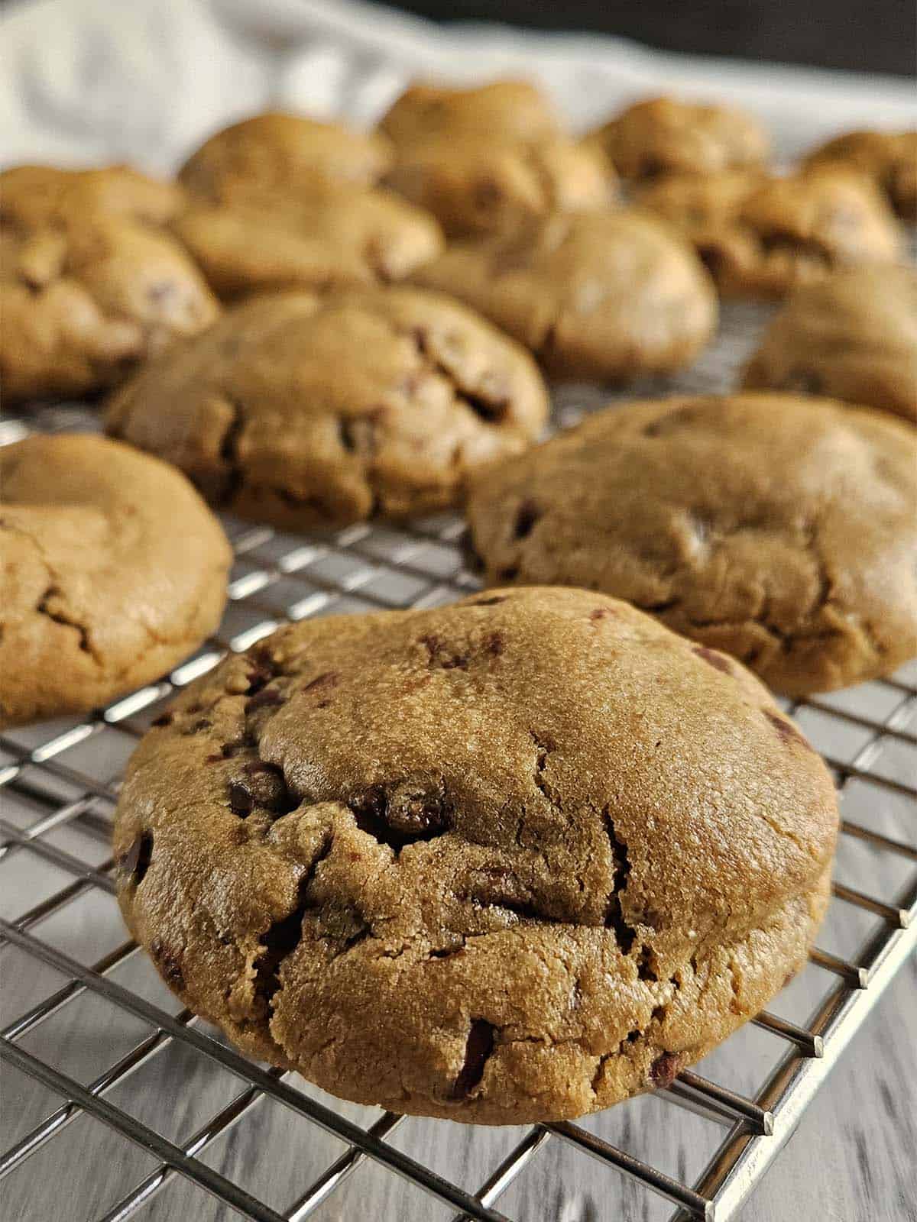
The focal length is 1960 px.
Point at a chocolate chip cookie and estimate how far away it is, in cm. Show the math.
Position in the image: (476, 853)
Edges: (119, 853), (828, 853)
Span in the image = 828 - 119 = 709 px
Actual span ~ 7.8 cm
Depth = focal length * actual span / span in the image = 1960 * 7.8 / 709 = 21.6 cm
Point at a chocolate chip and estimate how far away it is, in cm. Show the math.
Position in the image: (403, 814)
Edges: (351, 809), (452, 816)
Span in the image = sqrt((452 - 351)**2 + (816 - 809)**2) = 101 px
Actual span ~ 1.1 cm
Depth = focal length * actual span / span in the image = 1960 * 1.1 / 101 = 21.3 cm
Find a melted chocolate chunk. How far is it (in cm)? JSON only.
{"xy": [474, 1057], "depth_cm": 20.1}
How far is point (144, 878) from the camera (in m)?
0.220
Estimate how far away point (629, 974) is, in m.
0.208
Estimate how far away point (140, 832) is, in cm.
22.5
